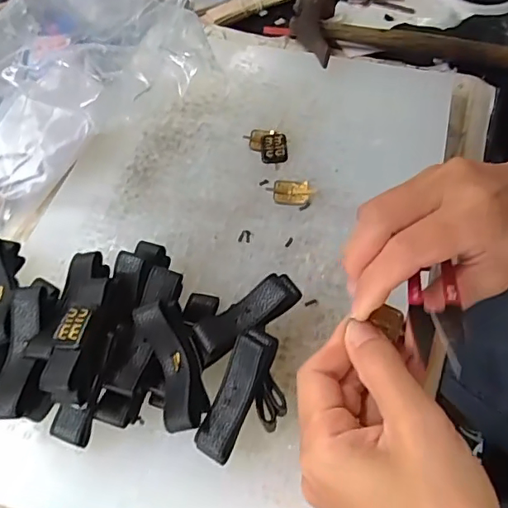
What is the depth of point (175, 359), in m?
0.255
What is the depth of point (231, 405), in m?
0.258
